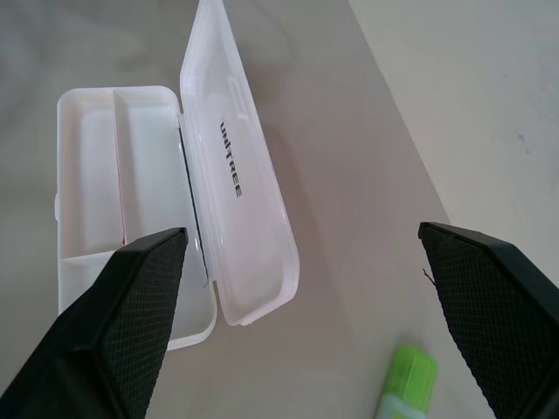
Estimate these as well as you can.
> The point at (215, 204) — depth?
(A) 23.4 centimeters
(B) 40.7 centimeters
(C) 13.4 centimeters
(A) 23.4 centimeters
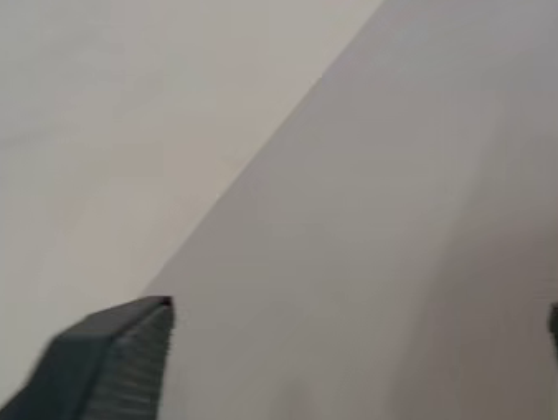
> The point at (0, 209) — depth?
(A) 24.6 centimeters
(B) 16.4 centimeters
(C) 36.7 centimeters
(C) 36.7 centimeters
